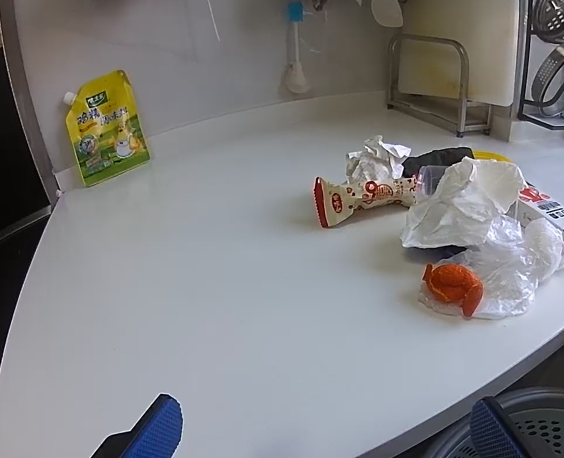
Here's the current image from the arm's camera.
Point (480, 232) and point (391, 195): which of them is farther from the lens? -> point (391, 195)
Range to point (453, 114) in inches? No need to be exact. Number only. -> 22
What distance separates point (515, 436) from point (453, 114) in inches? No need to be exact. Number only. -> 24
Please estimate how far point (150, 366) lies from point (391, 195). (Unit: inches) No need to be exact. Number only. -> 10
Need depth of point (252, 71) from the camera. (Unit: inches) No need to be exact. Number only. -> 24
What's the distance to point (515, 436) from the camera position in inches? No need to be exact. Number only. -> 3
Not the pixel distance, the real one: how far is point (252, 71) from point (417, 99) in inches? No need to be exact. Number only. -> 13
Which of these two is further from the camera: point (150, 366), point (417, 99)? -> point (417, 99)
